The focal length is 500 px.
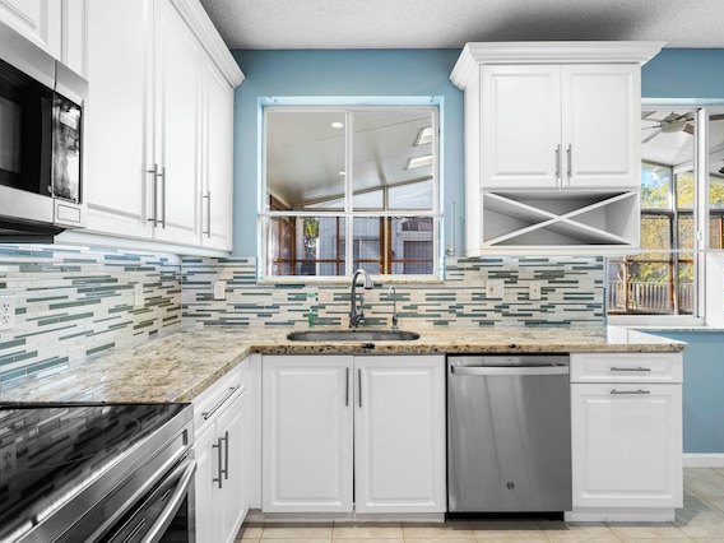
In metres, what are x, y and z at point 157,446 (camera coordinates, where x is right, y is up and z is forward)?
(-0.48, -0.41, 1.17)

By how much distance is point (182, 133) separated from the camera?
2098 mm

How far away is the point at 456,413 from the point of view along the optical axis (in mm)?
2348

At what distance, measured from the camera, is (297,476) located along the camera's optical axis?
7.75ft

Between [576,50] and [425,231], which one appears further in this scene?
[425,231]

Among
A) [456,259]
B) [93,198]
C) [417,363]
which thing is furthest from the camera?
[456,259]

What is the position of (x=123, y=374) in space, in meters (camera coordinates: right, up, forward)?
(-0.82, -0.35, 1.71)

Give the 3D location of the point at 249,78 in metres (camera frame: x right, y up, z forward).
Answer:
(-0.68, 1.16, 3.01)

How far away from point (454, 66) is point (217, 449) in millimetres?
2439

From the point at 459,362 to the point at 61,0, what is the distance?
197 cm

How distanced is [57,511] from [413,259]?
254 cm

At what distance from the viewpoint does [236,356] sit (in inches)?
80.7

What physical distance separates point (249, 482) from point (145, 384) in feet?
3.34

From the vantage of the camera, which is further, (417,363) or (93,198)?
(417,363)

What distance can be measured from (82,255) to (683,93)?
340cm

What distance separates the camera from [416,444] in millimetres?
2363

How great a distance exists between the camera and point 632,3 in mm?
2547

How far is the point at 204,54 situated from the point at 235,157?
726 mm

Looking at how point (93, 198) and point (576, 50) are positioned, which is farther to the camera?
point (576, 50)

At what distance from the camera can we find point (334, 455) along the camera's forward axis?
7.75 ft

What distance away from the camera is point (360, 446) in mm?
2363

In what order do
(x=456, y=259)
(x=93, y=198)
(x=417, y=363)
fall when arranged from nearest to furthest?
(x=93, y=198)
(x=417, y=363)
(x=456, y=259)

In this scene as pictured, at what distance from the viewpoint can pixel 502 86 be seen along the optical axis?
8.71ft
